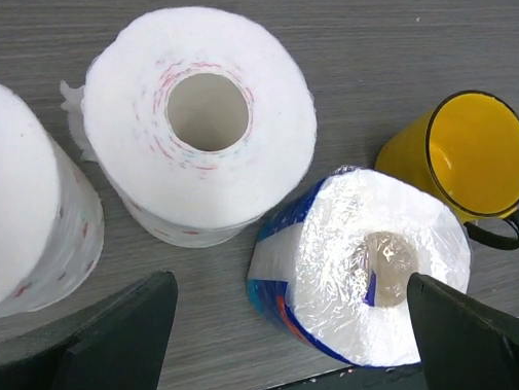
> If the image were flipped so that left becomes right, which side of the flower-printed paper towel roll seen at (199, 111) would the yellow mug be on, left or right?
Left
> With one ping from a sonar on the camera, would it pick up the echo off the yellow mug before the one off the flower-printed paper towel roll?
No
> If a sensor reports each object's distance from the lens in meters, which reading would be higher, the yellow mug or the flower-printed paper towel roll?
The yellow mug
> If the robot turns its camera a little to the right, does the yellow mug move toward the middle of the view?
Yes
